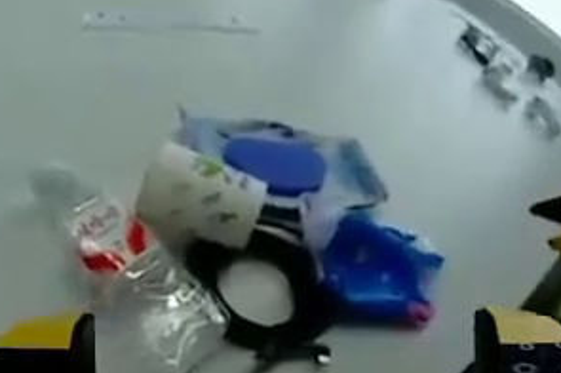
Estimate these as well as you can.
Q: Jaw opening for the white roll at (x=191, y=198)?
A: 79 mm
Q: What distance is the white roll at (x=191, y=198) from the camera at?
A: 261 mm
